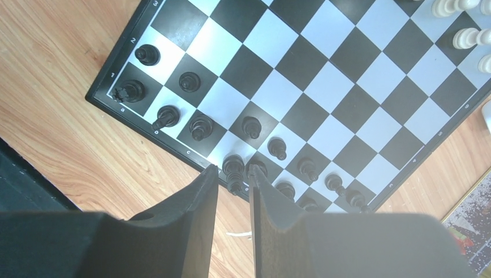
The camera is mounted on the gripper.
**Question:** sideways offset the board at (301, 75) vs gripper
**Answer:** Right: 0.053m.

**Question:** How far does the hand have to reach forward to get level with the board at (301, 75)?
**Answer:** 0.088m.

